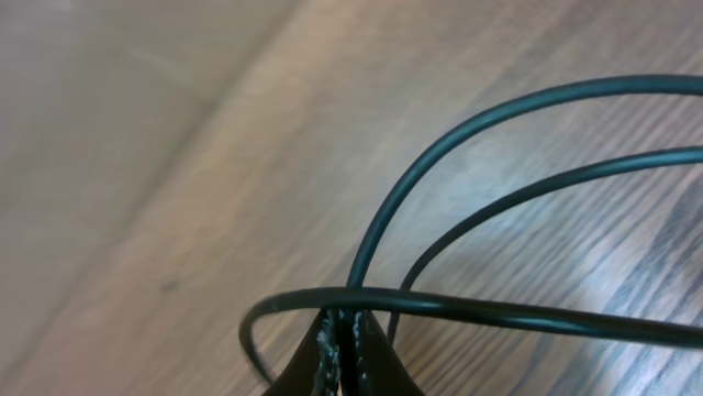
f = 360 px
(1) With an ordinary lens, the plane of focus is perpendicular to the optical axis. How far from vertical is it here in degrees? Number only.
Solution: 63
